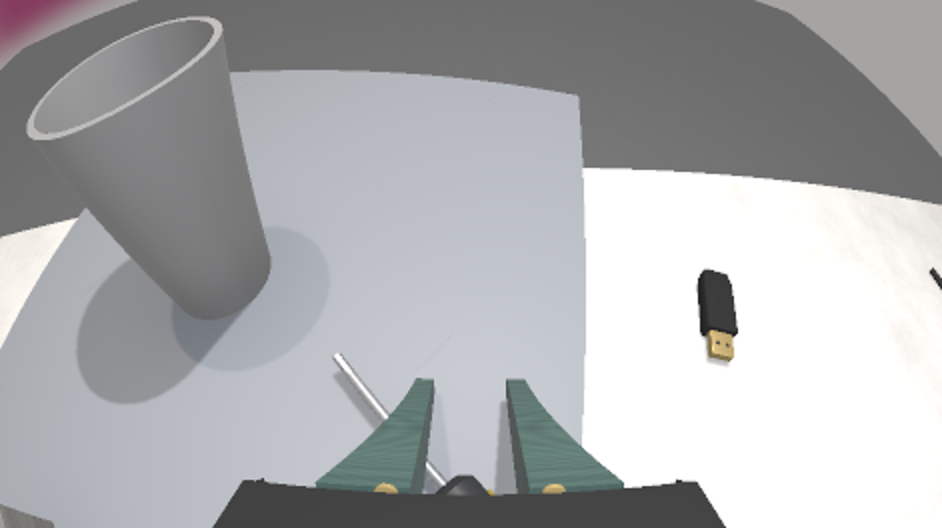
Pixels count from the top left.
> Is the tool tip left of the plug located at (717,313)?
Yes
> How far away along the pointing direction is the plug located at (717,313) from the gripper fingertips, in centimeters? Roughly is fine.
Approximately 3 centimeters
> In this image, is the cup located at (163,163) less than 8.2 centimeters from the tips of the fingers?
No
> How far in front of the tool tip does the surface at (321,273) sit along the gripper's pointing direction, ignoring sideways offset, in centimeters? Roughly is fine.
Approximately 5 centimeters
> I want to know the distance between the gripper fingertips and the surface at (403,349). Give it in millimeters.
Approximately 34 millimeters
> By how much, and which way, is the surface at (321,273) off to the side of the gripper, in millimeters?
67 millimeters to the left
